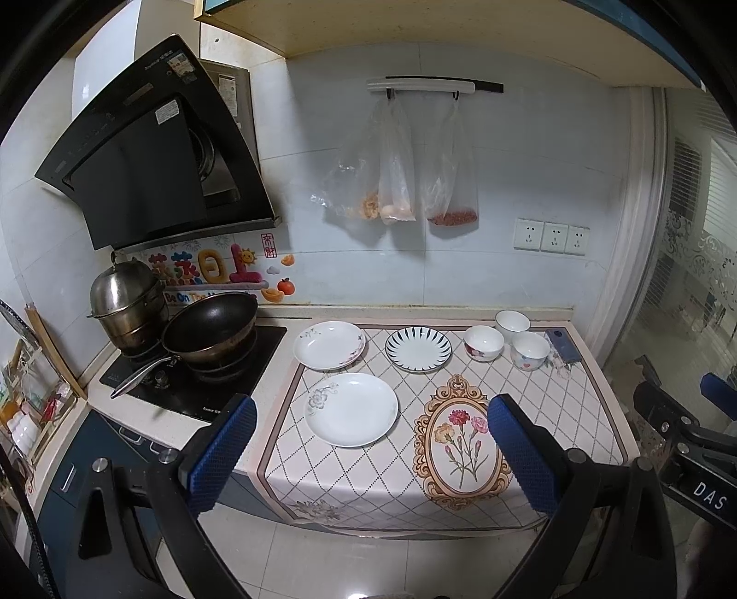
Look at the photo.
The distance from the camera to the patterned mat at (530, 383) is 63.6 centimetres.
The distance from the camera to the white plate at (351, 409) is 62.5 centimetres.
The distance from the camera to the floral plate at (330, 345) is 82.3 centimetres.
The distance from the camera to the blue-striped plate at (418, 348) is 78.8 centimetres.
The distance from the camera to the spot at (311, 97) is 55.3 centimetres.
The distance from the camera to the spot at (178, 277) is 91.6 centimetres.
